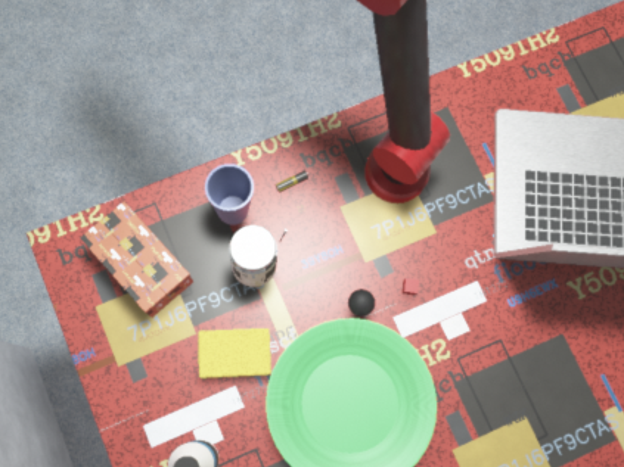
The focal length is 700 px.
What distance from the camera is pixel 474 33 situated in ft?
6.842

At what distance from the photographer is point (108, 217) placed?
38.19 inches

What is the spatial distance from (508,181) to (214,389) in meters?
0.539

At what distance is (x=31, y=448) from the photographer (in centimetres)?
146.8

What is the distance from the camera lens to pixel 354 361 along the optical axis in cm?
99.8

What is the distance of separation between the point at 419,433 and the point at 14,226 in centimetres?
133.0

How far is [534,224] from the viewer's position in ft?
3.477

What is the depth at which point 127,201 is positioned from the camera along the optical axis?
1.040 metres

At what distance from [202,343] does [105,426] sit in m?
0.178

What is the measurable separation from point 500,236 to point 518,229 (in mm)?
30

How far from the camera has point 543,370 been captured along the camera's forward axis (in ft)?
3.339

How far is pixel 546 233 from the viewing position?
105.8 cm

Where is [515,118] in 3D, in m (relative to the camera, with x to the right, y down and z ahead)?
(0.317, -0.178, 1.103)

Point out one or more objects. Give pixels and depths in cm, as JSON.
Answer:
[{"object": "sponge", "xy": [233, 352], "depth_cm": 97.0}, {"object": "box", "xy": [137, 260], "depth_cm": 95.8}, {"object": "laptop", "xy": [609, 193], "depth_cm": 108.2}, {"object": "plate", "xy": [351, 405], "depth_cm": 98.2}]

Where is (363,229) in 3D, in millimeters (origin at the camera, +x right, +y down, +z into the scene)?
(78, -6, 1054)
